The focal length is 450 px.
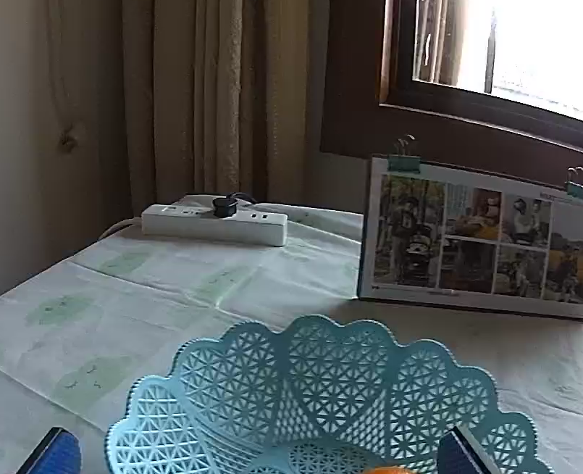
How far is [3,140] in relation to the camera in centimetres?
63.6

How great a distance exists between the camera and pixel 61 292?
0.404 m

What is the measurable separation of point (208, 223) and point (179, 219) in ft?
0.126

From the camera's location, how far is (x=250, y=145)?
0.855m

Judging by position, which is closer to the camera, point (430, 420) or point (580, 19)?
point (430, 420)

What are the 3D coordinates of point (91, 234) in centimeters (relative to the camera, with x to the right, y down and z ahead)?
(-41.5, -1.5, 86.6)

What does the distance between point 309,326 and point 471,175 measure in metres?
0.260

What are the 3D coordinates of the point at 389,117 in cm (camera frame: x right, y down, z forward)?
(19.8, -24.4, 86.7)

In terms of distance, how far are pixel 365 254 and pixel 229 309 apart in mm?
144

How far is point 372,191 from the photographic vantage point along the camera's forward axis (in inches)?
17.06

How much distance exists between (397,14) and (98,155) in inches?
27.71

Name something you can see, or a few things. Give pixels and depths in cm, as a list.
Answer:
- white power strip (214, 222): 54.9 cm
- clipped photo collage (482, 244): 43.6 cm
- tabletop (129, 326): 35.8 cm

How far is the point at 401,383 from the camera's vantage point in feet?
0.880

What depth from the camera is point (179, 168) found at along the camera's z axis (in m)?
0.878

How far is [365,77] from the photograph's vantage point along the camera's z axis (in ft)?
2.814

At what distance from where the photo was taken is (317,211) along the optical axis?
2.099ft

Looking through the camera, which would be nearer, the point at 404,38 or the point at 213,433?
the point at 213,433

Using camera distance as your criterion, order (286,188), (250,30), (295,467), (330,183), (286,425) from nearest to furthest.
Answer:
(295,467)
(286,425)
(250,30)
(286,188)
(330,183)
